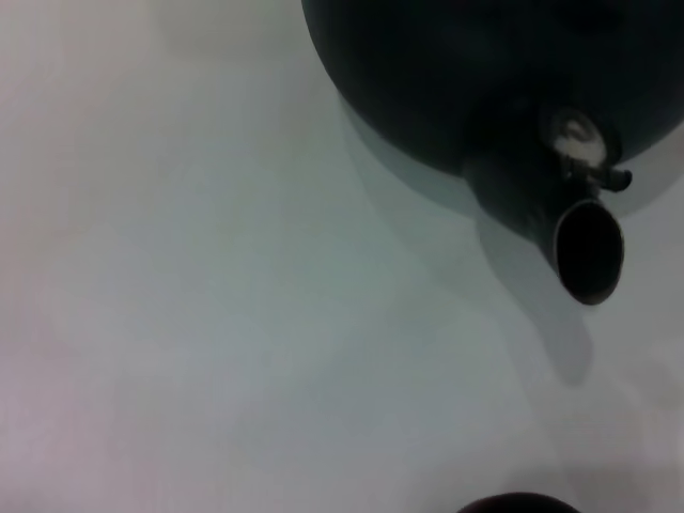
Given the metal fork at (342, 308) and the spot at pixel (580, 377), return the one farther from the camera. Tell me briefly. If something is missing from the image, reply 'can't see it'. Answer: can't see it
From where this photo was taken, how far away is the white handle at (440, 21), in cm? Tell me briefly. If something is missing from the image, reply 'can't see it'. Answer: can't see it
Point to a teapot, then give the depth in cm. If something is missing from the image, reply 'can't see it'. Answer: (460, 75), 14.3 cm
